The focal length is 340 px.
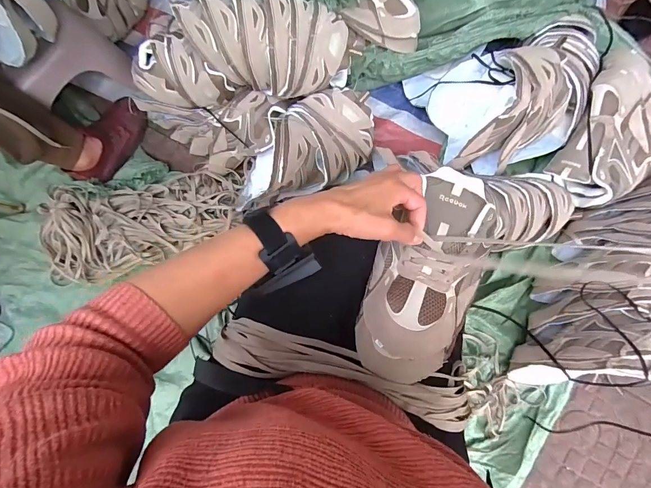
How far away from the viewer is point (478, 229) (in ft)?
1.284

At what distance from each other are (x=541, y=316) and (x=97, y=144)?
3.346ft

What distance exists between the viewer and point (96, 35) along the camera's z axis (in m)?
0.741

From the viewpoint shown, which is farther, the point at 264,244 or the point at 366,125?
the point at 366,125

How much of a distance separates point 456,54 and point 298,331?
628mm

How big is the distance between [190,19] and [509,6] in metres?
0.609

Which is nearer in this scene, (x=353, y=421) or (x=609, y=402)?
(x=353, y=421)

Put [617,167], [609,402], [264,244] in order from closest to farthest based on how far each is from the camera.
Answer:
[264,244], [617,167], [609,402]

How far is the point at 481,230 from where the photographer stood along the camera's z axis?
399 millimetres

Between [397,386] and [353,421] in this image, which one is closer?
[353,421]

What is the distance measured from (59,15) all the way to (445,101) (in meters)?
0.750

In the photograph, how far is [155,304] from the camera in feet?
0.860

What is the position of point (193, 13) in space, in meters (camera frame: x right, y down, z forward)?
(-0.218, -0.384, 0.574)

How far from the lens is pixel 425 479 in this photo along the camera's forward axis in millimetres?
225

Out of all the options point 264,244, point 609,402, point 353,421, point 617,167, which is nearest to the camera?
point 353,421

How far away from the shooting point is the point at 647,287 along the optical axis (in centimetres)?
60.4

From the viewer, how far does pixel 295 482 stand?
0.175 metres

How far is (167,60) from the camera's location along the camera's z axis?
2.027ft

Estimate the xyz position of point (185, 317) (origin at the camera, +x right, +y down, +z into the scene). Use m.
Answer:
(-0.111, 0.058, 0.281)

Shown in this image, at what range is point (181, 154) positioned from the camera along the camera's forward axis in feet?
2.741

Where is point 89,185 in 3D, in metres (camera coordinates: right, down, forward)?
(-0.518, -0.131, 0.781)

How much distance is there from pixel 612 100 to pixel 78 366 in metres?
0.858

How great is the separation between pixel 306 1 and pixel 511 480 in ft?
3.253
